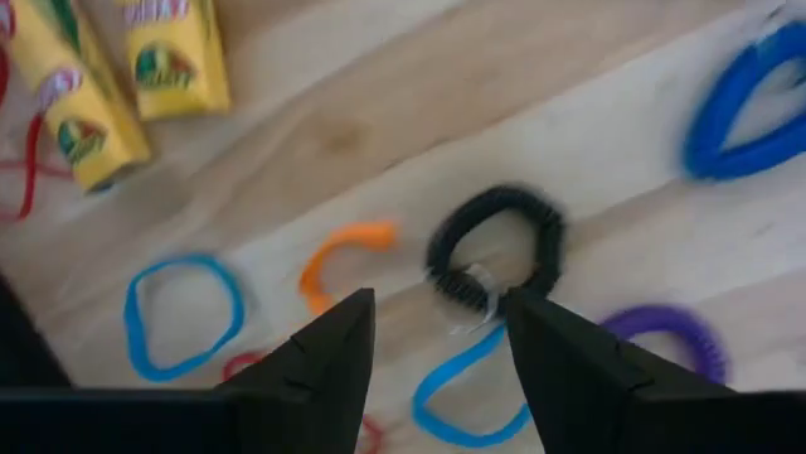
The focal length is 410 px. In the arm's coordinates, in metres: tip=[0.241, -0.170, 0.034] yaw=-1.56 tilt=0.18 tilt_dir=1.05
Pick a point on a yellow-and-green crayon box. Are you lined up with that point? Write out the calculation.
Yellow-and-green crayon box: pixel (178, 68)
Spot straight below the gripper: (452, 255)
Error right in the picture ≈ -0.090 m
Error up in the picture ≈ 0.064 m
Picture right, in the arm's axes = (cos(yaw), sin(yaw)) = (cos(-1.56), sin(-1.56)) = (0.011, -1.000)
Picture up, in the arm's axes = (-sin(yaw), cos(yaw)) = (1.000, 0.011)
Move = error right × picture right + error up × picture up = -0.090 × (0.011, -1.000) + 0.064 × (1.000, 0.011) = (0.063, 0.091) m
Target = tip + move = (0.241, -0.170) + (0.063, 0.091) = (0.304, -0.079) m
Length of the move = √(0.063² + 0.091²) = 0.111 m
Lined up (within 0.02 m)? 0.111 ≥ 0.02, so no
